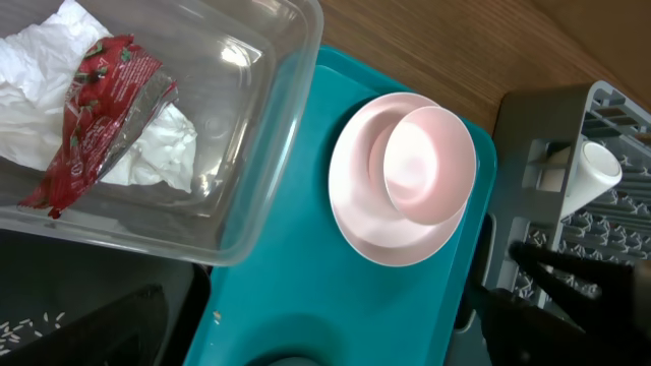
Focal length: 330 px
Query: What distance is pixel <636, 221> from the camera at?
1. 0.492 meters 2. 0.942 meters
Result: 1. 0.492 meters
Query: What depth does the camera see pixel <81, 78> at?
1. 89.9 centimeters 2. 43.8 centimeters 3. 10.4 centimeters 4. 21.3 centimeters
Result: 4. 21.3 centimeters
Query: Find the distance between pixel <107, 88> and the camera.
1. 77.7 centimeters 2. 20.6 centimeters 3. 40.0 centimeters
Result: 2. 20.6 centimeters
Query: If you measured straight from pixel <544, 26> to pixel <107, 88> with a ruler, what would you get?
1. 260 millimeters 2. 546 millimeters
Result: 2. 546 millimeters
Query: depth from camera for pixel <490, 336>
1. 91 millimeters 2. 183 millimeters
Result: 1. 91 millimeters
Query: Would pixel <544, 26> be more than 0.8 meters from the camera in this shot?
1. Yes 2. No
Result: 2. No
